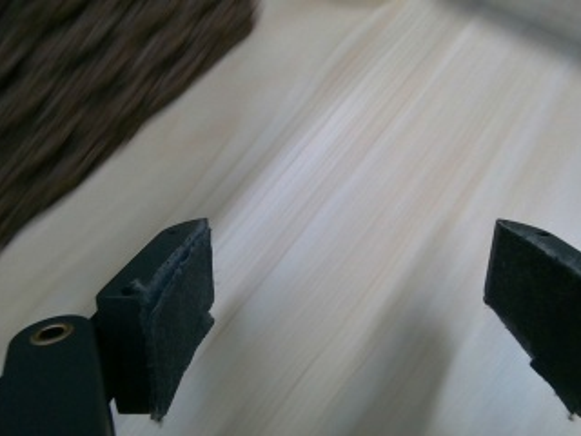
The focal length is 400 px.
Between the point at <160, 293> and the point at <482, 271>, the one that lies farther from the camera is the point at <482, 271>.
From the camera's viewpoint, the farther of the point at <147, 51> and the point at <35, 59> is the point at <147, 51>.
Ranking the point at <39, 277> and the point at <523, 297> by depth, the farther comes out as the point at <39, 277>.
